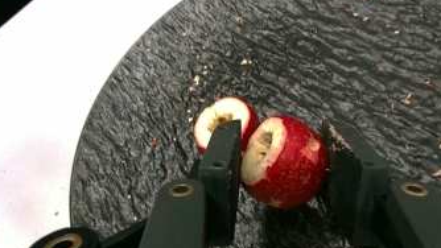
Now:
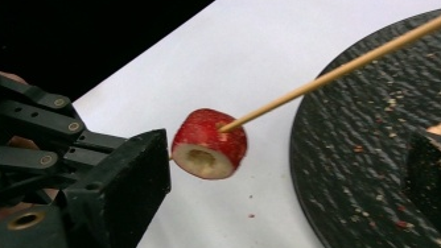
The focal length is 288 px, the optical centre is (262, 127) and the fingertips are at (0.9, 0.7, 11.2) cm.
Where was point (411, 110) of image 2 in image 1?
[214, 86]
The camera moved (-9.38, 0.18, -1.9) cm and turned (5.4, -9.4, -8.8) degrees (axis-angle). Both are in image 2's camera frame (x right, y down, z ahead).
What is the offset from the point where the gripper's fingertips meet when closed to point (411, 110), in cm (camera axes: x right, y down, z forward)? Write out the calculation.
In image 1: (214, 86)
Lens distortion: small
Without the rotation = (214, 86) rotated by (-5.4, 9.4, 8.8) degrees = (266, 111)
Shift in x = 266 - 411 = -145 px
Pixels from centre = 266 - 262 = 4 px
Depth = (focal length * move right - pixels from centre * move ahead) / shift = (288 * (-9.38) - 4 * (-1.9)) / (-145) = (-2701.44 - (-7.6)) / (-145) = -2693.84 / (-145) = 18.6 cm
Right of the camera = (x - centre x) * depth / focal length = (411 - 262) * 18.6 / 288 = 9.6 cm
Down from the camera = (y - centre y) * depth / focal length = (110 - 127) * 18.6 / 288 = -1.1 cm
Offset = (right, down, depth) - fingertips = (9.6, -1.1, 18.6) - (0.9, 0.7, 11.2) = (8.7, -1.8, 7.4) cm
Would the fingertips close on that exact spot? no
